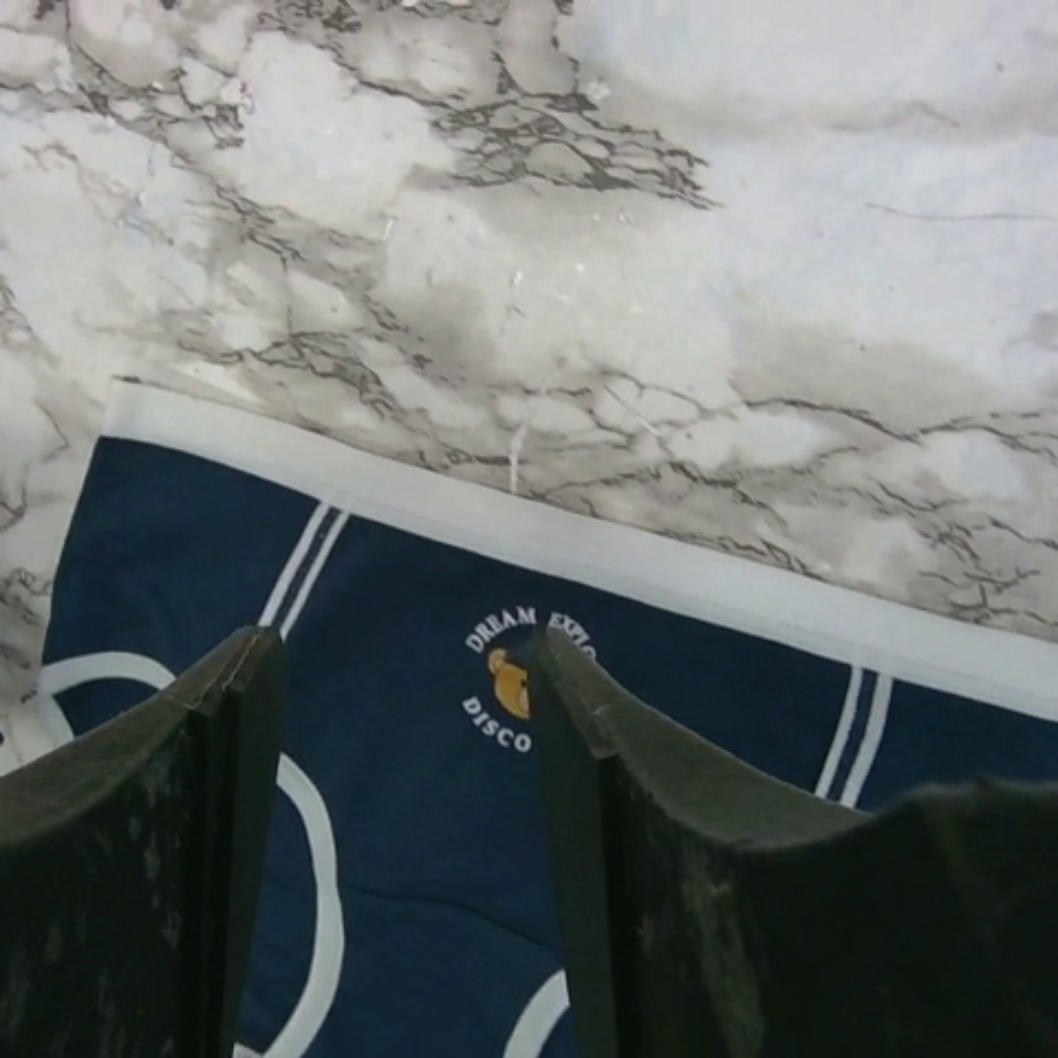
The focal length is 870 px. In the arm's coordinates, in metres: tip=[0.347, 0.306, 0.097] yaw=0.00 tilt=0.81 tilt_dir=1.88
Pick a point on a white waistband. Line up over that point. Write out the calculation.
White waistband: pixel (609, 552)
Going straight down, the gripper lands at: (511, 579)
Offset right in the image ~ 0.025 m
Offset up in the image ~ 0.007 m
Image right, in the arm's axes = (cos(yaw), sin(yaw)) = (cos(0.00), sin(0.00)) = (1.000, 0.000)
Image up, in the arm's axes = (-sin(yaw), cos(yaw)) = (0.000, 1.000)
Move = offset right * image right + offset up * image up = 0.025 * (1.000, 0.000) + 0.007 * (0.000, 1.000) = (0.025, 0.007) m
Goal = tip + move = (0.347, 0.306) + (0.025, 0.007) = (0.372, 0.313) m
Distance to move = sqrt(0.025**2 + 0.007**2) = 0.026 m
Lined up before the move (within 0.02 m)? 0.026 >= 0.02, so no
